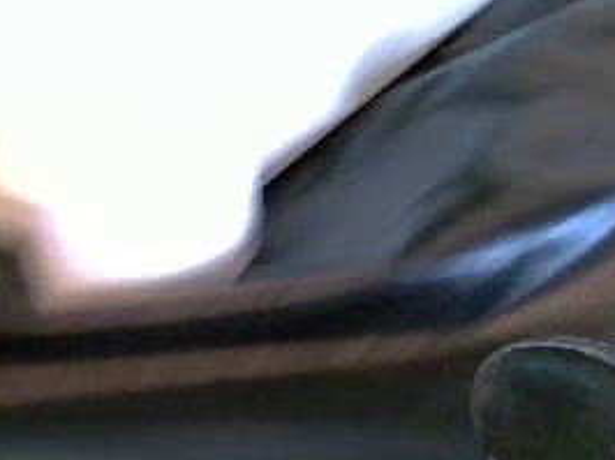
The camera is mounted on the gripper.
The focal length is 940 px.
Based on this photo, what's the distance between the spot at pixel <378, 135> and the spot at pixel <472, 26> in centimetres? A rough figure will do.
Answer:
About 11 cm
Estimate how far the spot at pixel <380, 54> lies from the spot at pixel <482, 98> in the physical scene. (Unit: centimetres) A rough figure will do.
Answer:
About 5 cm
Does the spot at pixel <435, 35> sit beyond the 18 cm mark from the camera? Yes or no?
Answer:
Yes
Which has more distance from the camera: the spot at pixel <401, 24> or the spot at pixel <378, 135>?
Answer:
The spot at pixel <401, 24>
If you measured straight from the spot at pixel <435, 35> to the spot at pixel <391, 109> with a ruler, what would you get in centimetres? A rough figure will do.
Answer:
About 7 cm
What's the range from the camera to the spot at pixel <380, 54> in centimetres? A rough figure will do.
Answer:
About 28 cm
